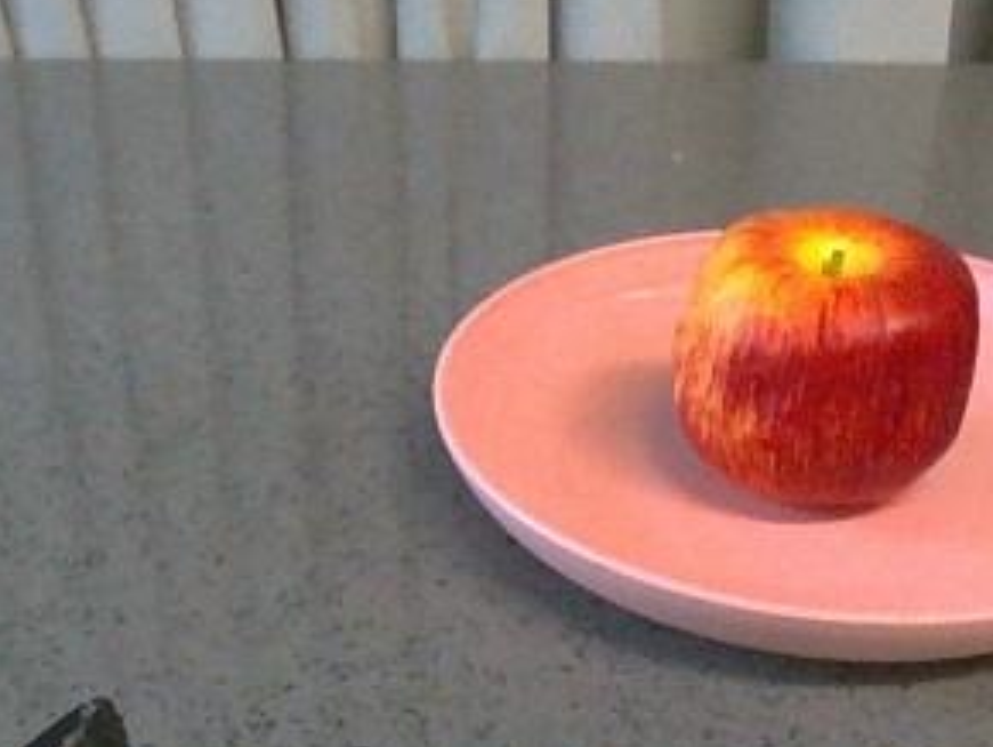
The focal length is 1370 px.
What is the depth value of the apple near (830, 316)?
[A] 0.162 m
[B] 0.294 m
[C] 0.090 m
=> B
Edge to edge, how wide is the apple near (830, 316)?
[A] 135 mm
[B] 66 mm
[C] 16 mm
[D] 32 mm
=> B
